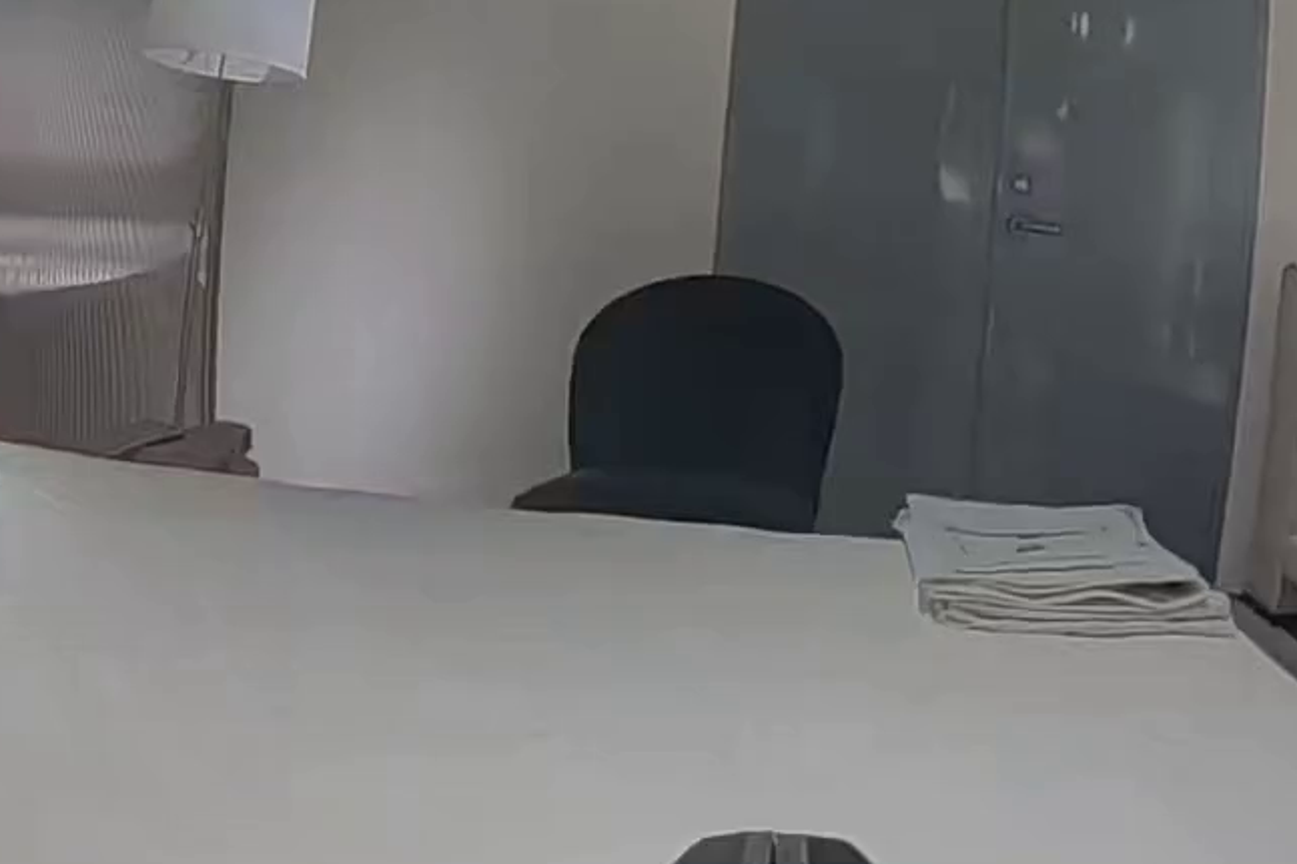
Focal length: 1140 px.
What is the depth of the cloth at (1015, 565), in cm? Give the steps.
Actual span: about 29.3 cm
Endpoints: (911, 559), (1199, 576)
Span in pixels = sqrt((1199 - 911)^2 + (576 - 559)^2) = 289 px
Distance = focal length * actual span / span in pixels = 1140 * 29.3 / 289 = 115.6 cm
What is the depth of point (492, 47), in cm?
278.4
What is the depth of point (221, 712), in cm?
68.5
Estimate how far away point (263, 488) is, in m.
1.300
